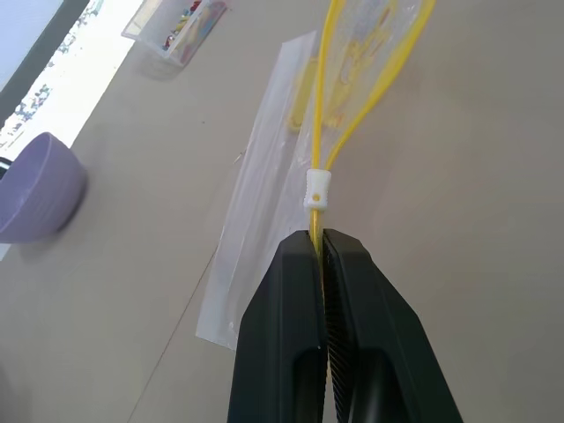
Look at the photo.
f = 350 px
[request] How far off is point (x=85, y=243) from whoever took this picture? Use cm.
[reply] 32.6
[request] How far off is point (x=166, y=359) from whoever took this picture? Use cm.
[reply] 20.3
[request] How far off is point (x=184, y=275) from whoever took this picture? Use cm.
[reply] 22.1
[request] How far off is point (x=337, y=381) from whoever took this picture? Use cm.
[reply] 7.0
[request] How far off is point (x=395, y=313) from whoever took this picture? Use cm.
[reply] 6.4
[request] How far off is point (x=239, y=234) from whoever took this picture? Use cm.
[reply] 20.2
